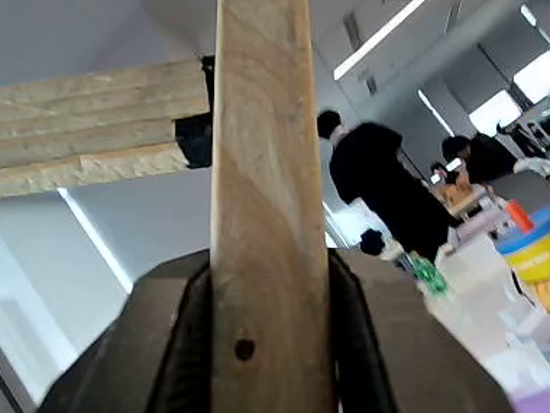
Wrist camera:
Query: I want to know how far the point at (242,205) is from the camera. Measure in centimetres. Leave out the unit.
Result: 9.3
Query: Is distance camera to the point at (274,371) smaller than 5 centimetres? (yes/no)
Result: no
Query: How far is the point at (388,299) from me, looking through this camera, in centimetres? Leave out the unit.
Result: 7.3
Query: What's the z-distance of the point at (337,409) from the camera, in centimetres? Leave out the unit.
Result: 7.8
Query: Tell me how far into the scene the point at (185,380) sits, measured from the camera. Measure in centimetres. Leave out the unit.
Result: 6.8
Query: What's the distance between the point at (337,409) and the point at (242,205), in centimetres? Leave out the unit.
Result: 4.4
